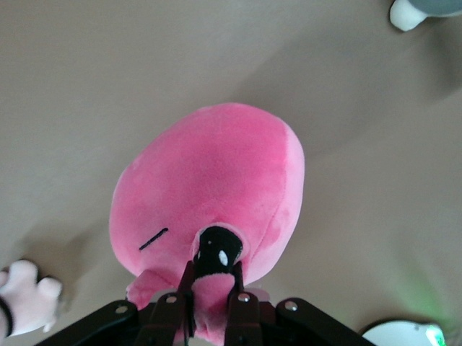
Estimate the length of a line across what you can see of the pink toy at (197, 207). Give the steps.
Physical span ≈ 12.6 cm
Opposite edges: (124, 171), (282, 250)
Apparent span = √((282 − 124)² + (250 − 171)²) = 177 px
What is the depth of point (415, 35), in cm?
34.3
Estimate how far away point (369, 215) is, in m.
0.450
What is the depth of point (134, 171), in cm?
19.6
